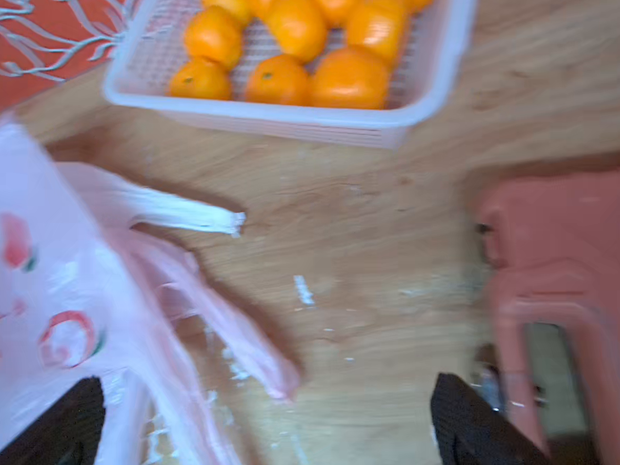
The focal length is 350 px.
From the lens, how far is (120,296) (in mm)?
306

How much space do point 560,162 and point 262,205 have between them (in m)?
0.27

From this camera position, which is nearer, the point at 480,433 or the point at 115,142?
the point at 480,433

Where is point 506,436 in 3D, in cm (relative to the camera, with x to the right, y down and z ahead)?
(3.9, 3.8, 8.1)

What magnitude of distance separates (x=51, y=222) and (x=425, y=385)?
354mm

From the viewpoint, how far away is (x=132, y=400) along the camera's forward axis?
313 mm

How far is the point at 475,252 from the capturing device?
308mm

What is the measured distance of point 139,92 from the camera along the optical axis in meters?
0.36

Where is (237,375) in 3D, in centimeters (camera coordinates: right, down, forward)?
(-6.8, 12.0, 33.1)

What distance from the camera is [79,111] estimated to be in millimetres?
525

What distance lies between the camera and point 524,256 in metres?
0.25

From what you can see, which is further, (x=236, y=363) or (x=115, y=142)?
(x=115, y=142)

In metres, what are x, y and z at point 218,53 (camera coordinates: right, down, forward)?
(-0.110, -0.198, 0.391)

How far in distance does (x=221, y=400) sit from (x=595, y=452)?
0.27 m

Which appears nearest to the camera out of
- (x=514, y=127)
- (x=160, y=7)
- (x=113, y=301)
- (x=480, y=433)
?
(x=480, y=433)

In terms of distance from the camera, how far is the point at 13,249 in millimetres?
317

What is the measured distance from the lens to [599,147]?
30.7 cm

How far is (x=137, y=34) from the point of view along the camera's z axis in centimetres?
36.0

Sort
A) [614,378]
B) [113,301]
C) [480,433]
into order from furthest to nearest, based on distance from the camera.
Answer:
1. [113,301]
2. [614,378]
3. [480,433]

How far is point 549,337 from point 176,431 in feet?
0.94

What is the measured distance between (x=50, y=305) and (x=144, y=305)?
0.09 metres

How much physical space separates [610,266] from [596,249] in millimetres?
11

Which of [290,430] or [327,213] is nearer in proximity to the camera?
[290,430]
